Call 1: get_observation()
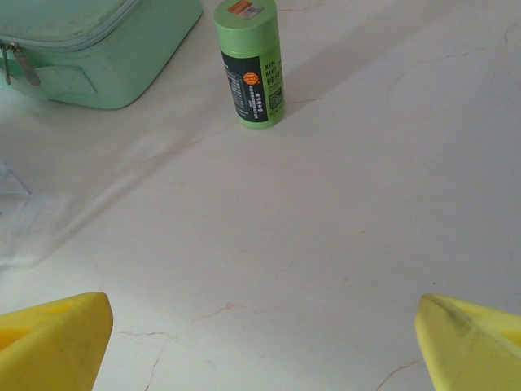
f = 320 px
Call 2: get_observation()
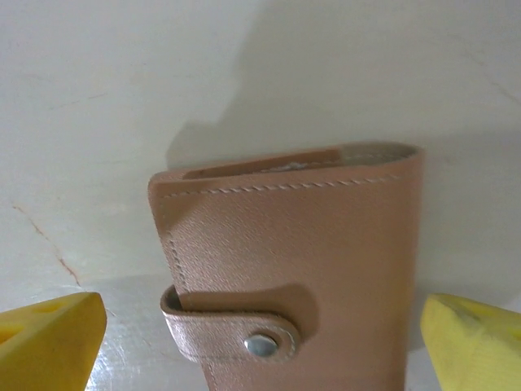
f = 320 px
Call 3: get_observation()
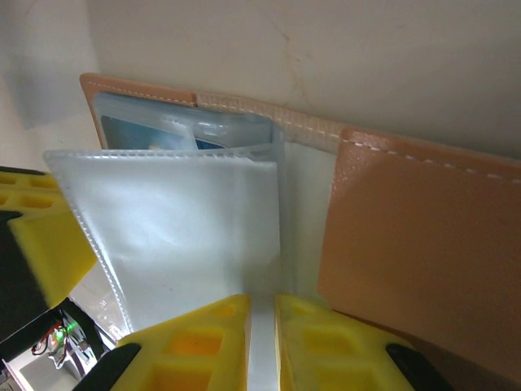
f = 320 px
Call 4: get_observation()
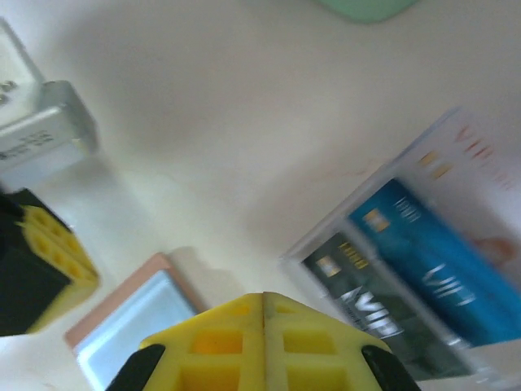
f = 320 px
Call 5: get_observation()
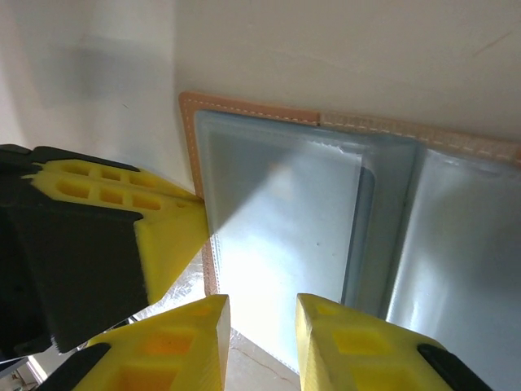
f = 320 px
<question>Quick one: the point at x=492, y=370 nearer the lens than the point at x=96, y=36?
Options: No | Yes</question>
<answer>Yes</answer>
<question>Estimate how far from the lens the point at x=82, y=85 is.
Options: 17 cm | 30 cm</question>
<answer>17 cm</answer>
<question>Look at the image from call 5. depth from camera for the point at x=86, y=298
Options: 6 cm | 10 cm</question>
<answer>10 cm</answer>
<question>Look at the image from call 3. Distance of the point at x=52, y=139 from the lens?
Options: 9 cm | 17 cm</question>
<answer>17 cm</answer>
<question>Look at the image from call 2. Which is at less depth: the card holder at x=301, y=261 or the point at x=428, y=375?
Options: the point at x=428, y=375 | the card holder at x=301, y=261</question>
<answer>the card holder at x=301, y=261</answer>
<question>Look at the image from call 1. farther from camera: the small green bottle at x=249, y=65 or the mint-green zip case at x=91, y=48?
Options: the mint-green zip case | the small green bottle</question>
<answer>the mint-green zip case</answer>
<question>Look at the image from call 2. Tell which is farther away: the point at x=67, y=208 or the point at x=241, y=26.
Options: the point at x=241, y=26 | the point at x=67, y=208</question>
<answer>the point at x=67, y=208</answer>
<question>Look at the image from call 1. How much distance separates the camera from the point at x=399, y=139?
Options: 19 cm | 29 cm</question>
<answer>29 cm</answer>
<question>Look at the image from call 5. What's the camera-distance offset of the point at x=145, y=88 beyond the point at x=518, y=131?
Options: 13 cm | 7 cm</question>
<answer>7 cm</answer>
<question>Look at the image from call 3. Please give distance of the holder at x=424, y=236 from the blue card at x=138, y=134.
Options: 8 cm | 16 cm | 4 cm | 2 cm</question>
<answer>8 cm</answer>
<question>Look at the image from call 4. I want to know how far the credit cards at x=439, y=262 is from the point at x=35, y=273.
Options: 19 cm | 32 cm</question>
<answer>19 cm</answer>
